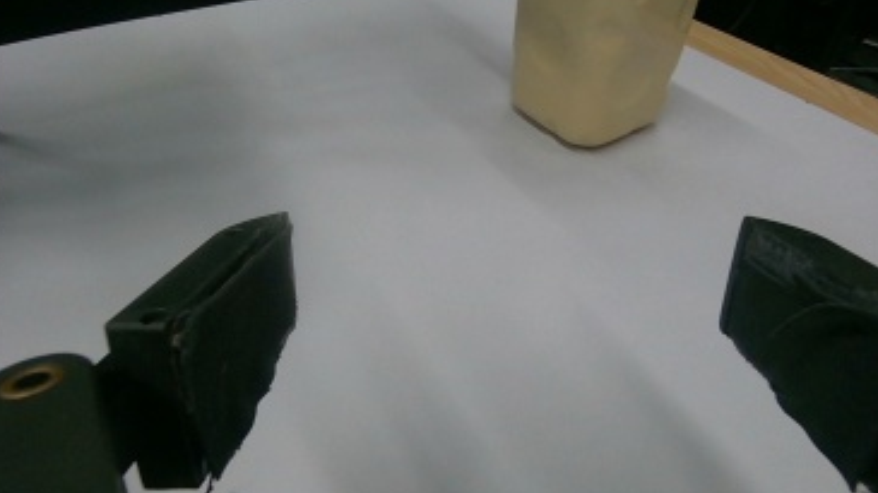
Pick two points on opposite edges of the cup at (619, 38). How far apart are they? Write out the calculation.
Real size ≈ 9.8 cm
Endpoints: (516, 29), (684, 45)
Apparent size = √((684 - 516)² + (45 - 29)²) = 169 px
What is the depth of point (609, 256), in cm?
26.4
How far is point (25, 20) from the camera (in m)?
0.72
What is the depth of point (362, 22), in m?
0.47
